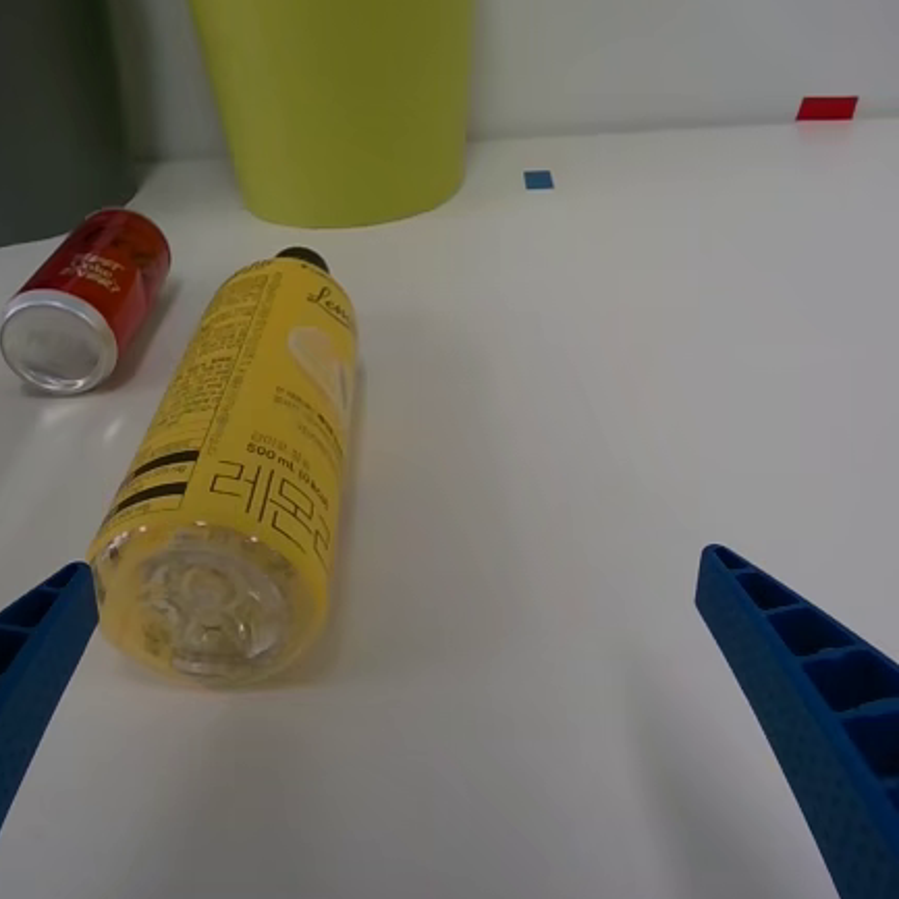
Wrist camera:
Query: To make the yellow plastic bottle @ [246, 466] bump the red can @ [88, 302] by a sideways shove, should the shove go rightward or leftward, as the camera sees it?
Result: Leftward
Query: If this image were displayed normally, would the yellow plastic bottle @ [246, 466] show up on the left or right half?
Result: Left
Query: Imagine arms parked at each side of the frame. Which arm, right or left, would need to stretch more to reach the red can @ [88, 302]?
Result: Right
Query: If rows were numbered upward starting from the bottom edge, which of the yellow plastic bottle @ [246, 466] or the red can @ [88, 302] would be in a higher-numbered row?
Result: The red can
